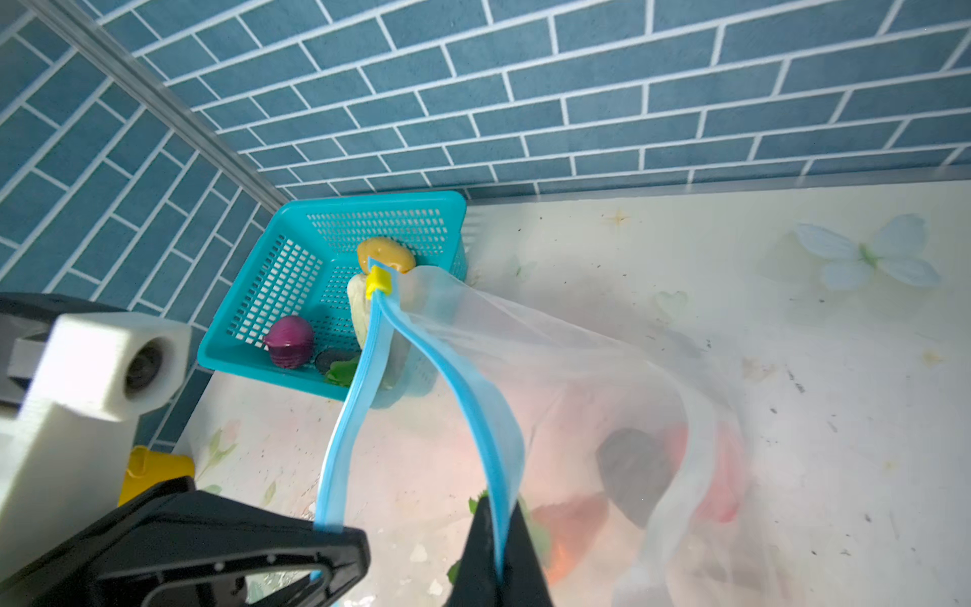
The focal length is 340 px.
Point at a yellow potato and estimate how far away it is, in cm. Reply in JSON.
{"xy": [396, 251], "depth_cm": 50.3}
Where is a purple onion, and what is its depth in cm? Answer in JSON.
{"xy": [288, 340], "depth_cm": 49.5}
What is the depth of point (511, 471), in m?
0.082
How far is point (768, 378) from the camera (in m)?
0.336
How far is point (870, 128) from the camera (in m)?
0.368
